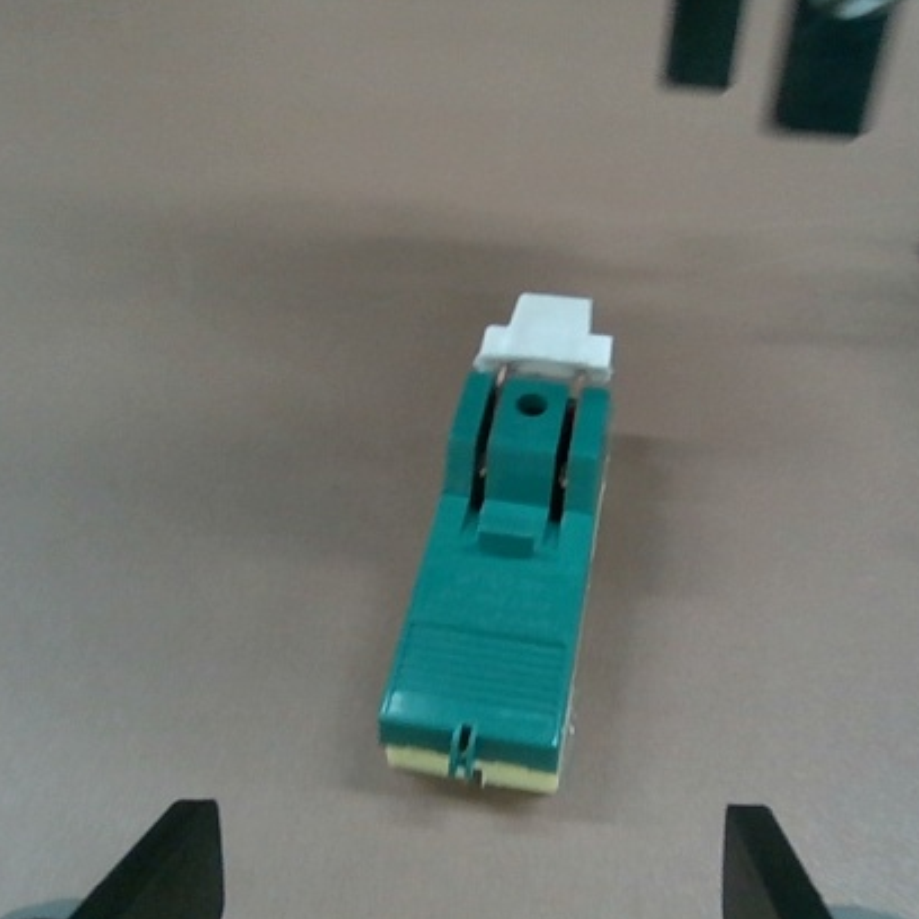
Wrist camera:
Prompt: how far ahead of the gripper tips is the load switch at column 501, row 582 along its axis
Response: It's 63 millimeters.

